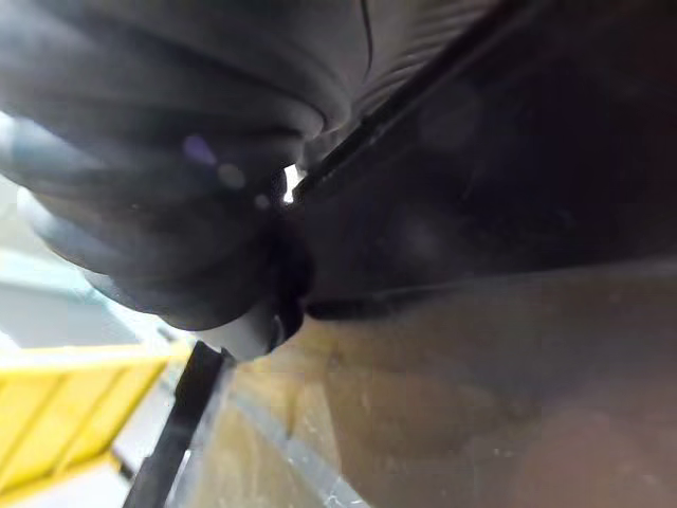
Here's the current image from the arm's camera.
Looking through the camera, the spot at <406, 461> is about 6 cm away.
The spot at <553, 376> is at a depth of 4 cm.
The spot at <613, 222> has a depth from the camera of 4 cm.
The spot at <598, 355> lies at roughly 4 cm from the camera.
